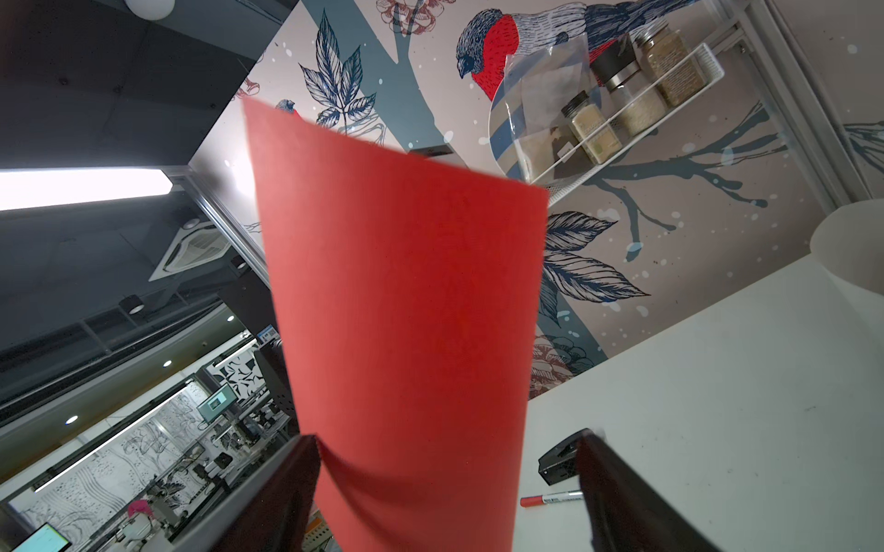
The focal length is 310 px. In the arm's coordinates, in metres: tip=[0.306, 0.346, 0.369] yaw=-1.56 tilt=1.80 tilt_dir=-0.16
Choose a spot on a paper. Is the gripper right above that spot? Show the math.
Paper: pixel (363, 290)
Going straight down, the gripper lands at: (445, 449)
Error right in the picture ≈ 0.013 m (as if seen from straight overhead; perspective puts the point's pixel left of the landing spot)
Error up in the picture ≈ -0.014 m (as if seen from straight overhead; perspective puts the point's pixel above the landing spot)
Picture right, in the arm's axes = (cos(yaw), sin(yaw)) = (cos(-1.56), sin(-1.56)) = (0.011, -1.000)
Picture up, in the arm's axes = (-sin(yaw), cos(yaw)) = (1.000, 0.011)
Move = error right × picture right + error up × picture up = 0.013 × (0.011, -1.000) + (-0.014) × (1.000, 0.011) = (-0.014, -0.013) m
New position = tip + move = (0.306, 0.346) + (-0.014, -0.013) = (0.292, 0.333) m
Distance to move = √((-0.014)² + (-0.013)²) = 0.019 m
Lined up (within 0.02 m)? 0.019 < 0.02, so yes
